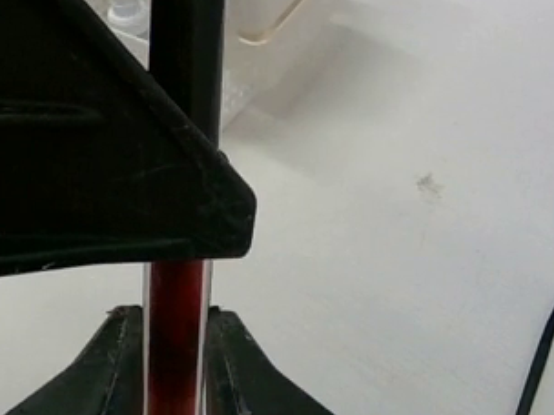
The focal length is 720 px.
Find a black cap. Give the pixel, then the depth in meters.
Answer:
(186, 46), 0.126 meters

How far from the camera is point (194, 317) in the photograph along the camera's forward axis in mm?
135

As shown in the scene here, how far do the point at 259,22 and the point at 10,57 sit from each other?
0.33 meters

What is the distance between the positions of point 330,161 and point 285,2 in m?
0.11

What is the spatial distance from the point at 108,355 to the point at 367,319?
0.32 m

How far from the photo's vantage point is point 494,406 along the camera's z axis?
14.85 inches

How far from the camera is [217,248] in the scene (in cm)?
12.9

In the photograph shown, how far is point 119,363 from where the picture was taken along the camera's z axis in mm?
106

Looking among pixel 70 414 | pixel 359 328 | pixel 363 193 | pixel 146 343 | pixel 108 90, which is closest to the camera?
pixel 70 414

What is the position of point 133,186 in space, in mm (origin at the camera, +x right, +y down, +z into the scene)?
(-24, -4, 119)

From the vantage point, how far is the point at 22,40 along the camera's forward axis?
10.4 cm

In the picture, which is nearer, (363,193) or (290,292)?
(290,292)

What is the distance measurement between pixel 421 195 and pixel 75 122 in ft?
1.23

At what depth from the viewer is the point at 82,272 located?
0.45 m

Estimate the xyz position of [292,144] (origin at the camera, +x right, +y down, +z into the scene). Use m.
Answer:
(0.009, -0.043, 0.501)

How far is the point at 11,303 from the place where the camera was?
0.44 metres

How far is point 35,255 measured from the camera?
4.46 inches

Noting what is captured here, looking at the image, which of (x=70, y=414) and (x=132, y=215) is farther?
(x=132, y=215)
